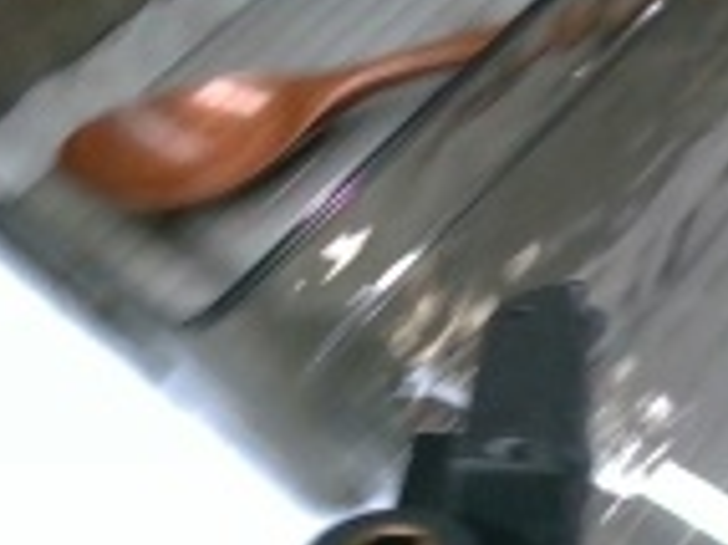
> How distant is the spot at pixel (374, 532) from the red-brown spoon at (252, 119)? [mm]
About 233mm.
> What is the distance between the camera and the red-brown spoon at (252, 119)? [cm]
About 29.5cm.
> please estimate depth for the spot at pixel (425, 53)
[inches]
About 11.7in.
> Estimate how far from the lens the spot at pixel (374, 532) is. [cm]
About 7.0cm.
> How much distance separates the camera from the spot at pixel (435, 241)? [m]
About 0.207m.
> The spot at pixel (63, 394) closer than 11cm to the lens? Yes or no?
No.
